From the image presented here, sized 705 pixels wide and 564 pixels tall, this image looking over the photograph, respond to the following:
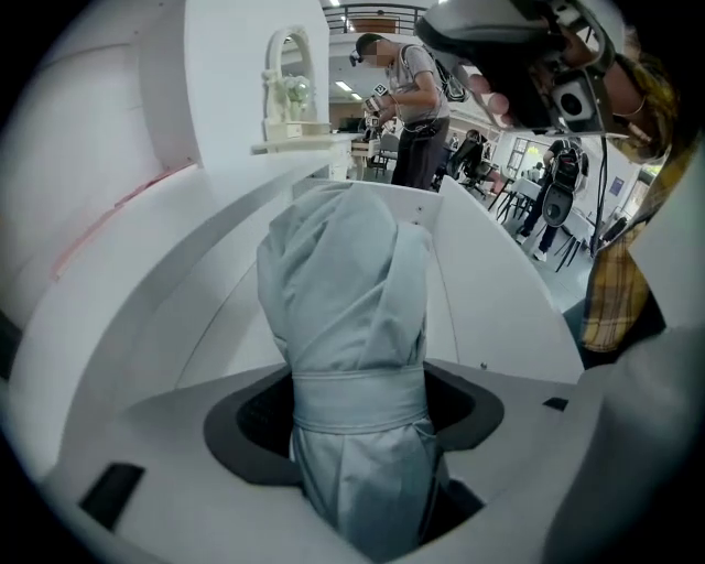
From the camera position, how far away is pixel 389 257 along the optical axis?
89mm

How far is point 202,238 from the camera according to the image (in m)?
0.070

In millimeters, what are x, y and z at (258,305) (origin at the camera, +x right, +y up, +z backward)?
(-115, -30, -187)

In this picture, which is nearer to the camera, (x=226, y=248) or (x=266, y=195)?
(x=266, y=195)

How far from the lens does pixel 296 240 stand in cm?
9.3

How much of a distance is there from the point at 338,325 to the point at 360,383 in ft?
0.099

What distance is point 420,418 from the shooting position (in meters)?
0.072

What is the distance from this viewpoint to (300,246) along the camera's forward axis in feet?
0.296

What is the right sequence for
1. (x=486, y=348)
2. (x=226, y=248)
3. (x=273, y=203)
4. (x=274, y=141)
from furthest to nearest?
1. (x=274, y=141)
2. (x=273, y=203)
3. (x=226, y=248)
4. (x=486, y=348)

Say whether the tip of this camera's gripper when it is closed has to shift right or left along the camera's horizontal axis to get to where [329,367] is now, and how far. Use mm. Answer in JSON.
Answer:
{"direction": "left", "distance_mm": 19}

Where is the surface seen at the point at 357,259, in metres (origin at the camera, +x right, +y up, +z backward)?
(0.003, 0.011, -0.087)

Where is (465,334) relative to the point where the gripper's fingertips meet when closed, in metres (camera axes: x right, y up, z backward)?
(0.111, -0.003, -0.041)

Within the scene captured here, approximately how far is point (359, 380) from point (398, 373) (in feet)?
0.068

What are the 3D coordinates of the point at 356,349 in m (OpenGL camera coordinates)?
(0.002, -0.033, -0.076)

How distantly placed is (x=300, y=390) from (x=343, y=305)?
52mm

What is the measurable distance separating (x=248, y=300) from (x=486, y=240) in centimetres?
27.8

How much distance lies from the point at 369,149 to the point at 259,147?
771 mm

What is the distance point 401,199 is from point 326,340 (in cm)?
28.7

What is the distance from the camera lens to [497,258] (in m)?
0.118

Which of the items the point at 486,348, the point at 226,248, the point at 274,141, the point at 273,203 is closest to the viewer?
the point at 486,348

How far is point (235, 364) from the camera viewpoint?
0.138 m

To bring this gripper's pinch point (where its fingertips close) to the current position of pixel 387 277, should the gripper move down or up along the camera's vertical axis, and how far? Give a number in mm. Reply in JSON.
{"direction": "up", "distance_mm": 55}

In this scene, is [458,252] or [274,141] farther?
[274,141]

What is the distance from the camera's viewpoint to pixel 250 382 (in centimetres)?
6.8

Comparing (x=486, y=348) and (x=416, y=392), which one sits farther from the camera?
(x=486, y=348)

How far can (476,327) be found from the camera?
0.135 metres

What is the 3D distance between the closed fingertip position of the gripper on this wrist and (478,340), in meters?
0.109
